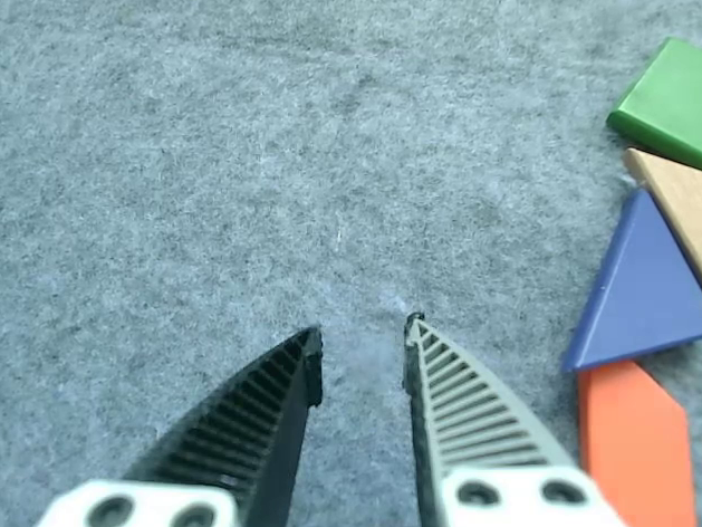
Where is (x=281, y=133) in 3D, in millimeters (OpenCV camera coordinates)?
(-26, -49, 192)

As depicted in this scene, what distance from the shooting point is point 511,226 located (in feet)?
0.536

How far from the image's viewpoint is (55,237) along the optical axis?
19.4cm

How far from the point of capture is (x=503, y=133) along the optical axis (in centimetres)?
17.4

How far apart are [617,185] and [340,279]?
9.4cm

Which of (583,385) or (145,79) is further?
(145,79)

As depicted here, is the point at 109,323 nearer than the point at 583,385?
No

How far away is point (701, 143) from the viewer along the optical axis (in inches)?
6.02

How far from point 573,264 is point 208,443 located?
12.1cm

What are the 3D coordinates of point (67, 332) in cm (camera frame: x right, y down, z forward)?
(-9.9, 2.4, 17.7)

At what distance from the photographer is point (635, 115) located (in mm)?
160

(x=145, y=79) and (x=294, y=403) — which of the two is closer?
(x=294, y=403)

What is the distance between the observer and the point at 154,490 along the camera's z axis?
0.074 metres

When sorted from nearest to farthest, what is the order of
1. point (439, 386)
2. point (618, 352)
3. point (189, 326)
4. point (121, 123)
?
point (439, 386)
point (618, 352)
point (189, 326)
point (121, 123)

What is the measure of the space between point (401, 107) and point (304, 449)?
122 mm

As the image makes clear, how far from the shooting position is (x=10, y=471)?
0.161m

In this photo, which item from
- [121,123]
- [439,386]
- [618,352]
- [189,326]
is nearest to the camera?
[439,386]

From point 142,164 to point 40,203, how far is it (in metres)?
0.044

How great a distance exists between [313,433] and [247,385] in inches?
2.18

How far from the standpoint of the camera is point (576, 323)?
15.3 cm

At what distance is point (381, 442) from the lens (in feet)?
0.497

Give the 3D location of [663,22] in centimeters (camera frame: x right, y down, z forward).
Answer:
(10.9, -8.4, 17.6)
